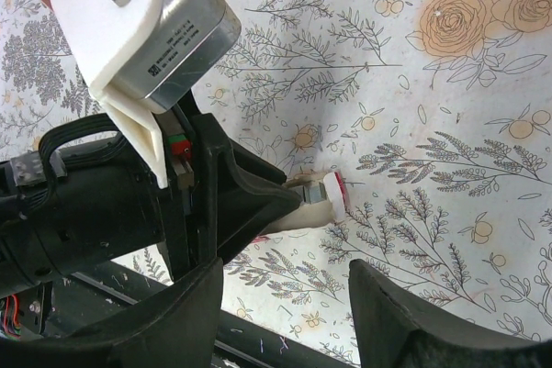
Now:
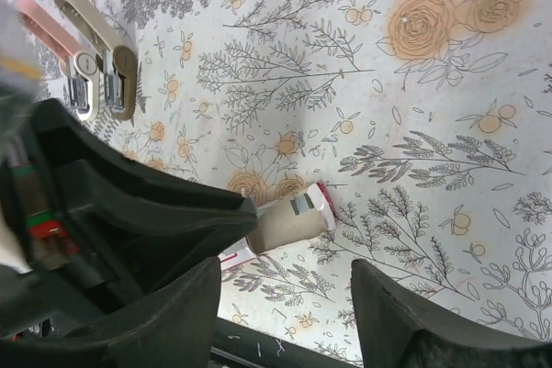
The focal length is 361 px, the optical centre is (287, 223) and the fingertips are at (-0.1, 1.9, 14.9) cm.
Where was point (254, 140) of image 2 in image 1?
[270, 131]
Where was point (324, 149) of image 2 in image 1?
[343, 144]
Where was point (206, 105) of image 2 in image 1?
[222, 92]
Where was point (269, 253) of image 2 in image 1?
[279, 249]
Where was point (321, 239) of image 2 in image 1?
[333, 238]
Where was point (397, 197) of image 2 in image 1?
[416, 200]
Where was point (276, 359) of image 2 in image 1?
[278, 356]
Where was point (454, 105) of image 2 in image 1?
[484, 107]
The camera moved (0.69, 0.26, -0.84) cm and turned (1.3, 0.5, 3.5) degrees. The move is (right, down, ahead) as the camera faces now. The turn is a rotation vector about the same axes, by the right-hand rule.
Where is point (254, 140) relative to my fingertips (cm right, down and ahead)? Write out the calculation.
Match in image 1: (270, 131)
Lens distortion: small
With the camera's turn undone = (270, 131) rotated by (-1.3, -0.5, -3.5) degrees = (262, 141)
Disparity in x = 262 − 254 = 8 px, too small to triangulate
Depth ≈ 28.9 cm
Right of the camera = (x − centre x) × depth / focal length = (254 − 287) × 28.9 / 361 = -2.6 cm
Down from the camera = (y − centre y) × depth / focal length = (140 − 223) × 28.9 / 361 = -6.6 cm
From the fingertips = (right, down, depth) − fingertips = (-2.6, -6.6, 28.9) − (-0.1, 1.9, 14.9) = (-2.5, -8.5, 14.0) cm
If I closed now, would that point be between the fingertips? no
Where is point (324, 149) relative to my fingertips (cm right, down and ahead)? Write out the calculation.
Match in image 1: (343, 144)
Lens distortion: small
With the camera's turn undone = (343, 144) rotated by (-1.3, -0.5, -3.5) degrees = (335, 149)
Disparity in x = 335 − 324 = 11 px
Pixels from centre = 335 − 287 = 48 px
Depth = (focal length × move right − pixels from centre × move ahead) / disparity = (361 × 0.69 − 48 × (-0.84)) / 11 = (249.09 − (-40.32)) / 11 = 289.41 / 11 = 26.3 cm
Right of the camera = (x − centre x) × depth / focal length = (324 − 287) × 26.3 / 361 = 2.7 cm
Down from the camera = (y − centre y) × depth / focal length = (149 − 223) × 26.3 / 361 = -5.4 cm
From the fingertips = (right, down, depth) − fingertips = (2.7, -5.4, 26.3) − (-0.1, 1.9, 14.9) = (2.8, -7.3, 11.4) cm
If I closed now, would that point be between the fingertips? no
